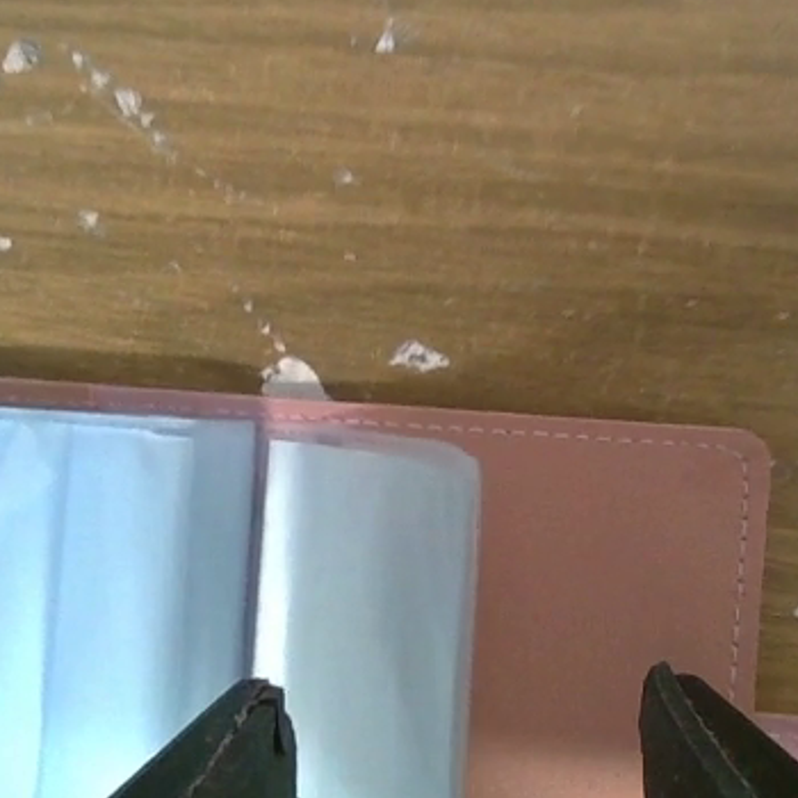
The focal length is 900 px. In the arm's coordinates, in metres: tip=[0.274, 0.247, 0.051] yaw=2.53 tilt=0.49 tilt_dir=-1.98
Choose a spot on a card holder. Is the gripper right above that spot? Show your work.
Card holder: pixel (12, 591)
Going straight down, the gripper lands at: (495, 652)
Offset right in the image ≈ -0.071 m
Offset up in the image ≈ 0.010 m
Image right, in the arm's axes = (cos(yaw), sin(yaw)) = (cos(2.53), sin(2.53)) = (-0.819, 0.574)
Image up, in the arm's axes = (-sin(yaw), cos(yaw)) = (-0.574, -0.819)
Move = offset right × image right + offset up × image up = -0.071 × (-0.819, 0.574) + 0.010 × (-0.574, -0.819) = (0.052, -0.049) m
Target = tip + move = (0.274, 0.247) + (0.052, -0.049) = (0.326, 0.198) m
Distance to move = √(0.052² + (-0.049)²) = 0.071 m
Lined up (within 0.02 m)? 0.071 ≥ 0.02, so no
